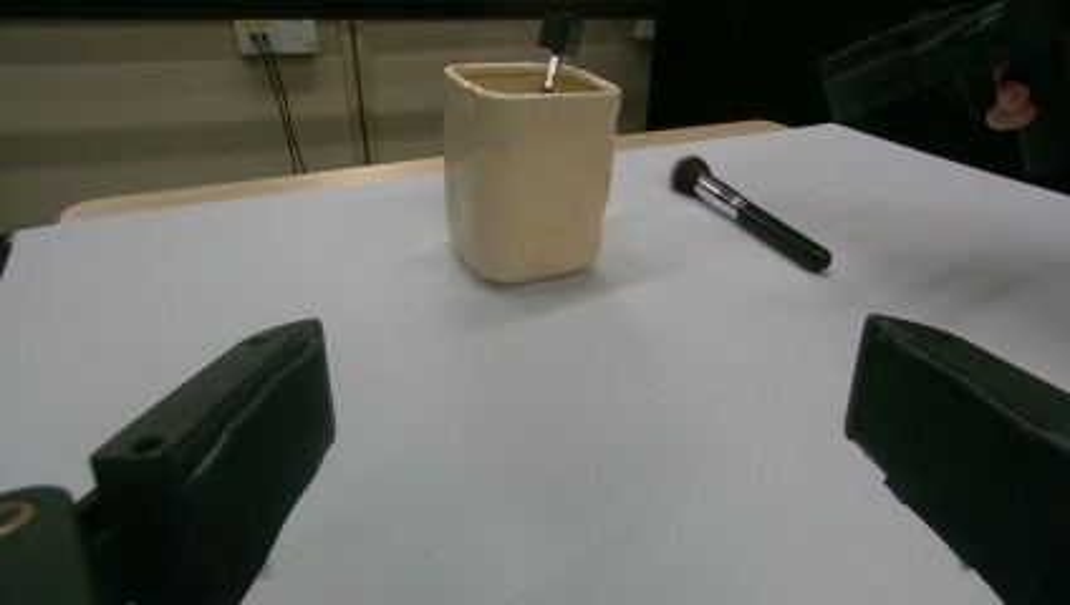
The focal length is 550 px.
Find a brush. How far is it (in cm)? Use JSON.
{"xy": [753, 218], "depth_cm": 39.5}
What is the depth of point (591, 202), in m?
0.30
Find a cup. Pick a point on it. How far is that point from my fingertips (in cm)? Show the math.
Where the fingertips would meet: at (582, 338), depth ≈ 11.4 cm
Cup: at (528, 172), depth ≈ 27.8 cm
Ahead = object depth − fingertip depth = 27.8 − 11.4 = 16.4 cm
Right of the fingertips ≈ -1.3 cm
Down from the fingertips ≈ -7.3 cm
Straight-line distance = √(ahead² + right² + down²) = √(16.4² + (-1.3)² + (-7.3)²) = 18.0 cm
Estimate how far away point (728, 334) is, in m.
0.29
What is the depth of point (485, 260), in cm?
30.8
